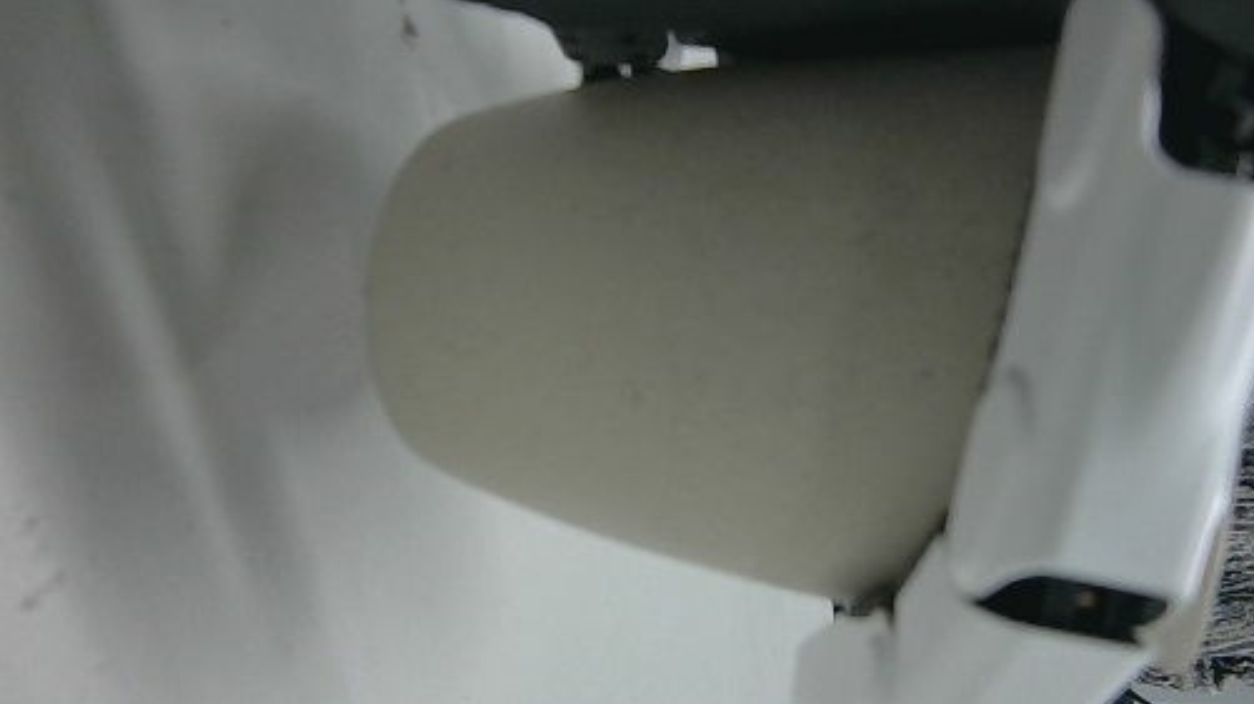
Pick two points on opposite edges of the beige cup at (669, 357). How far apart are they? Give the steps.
Physical size ≈ 5.4 cm
Endpoints: (625, 542), (737, 72)
Size in the image = √((737 − 625)² + (542 − 72)²) = 483 px
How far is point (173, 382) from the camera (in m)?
0.151
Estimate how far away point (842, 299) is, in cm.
10.8
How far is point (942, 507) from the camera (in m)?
0.106
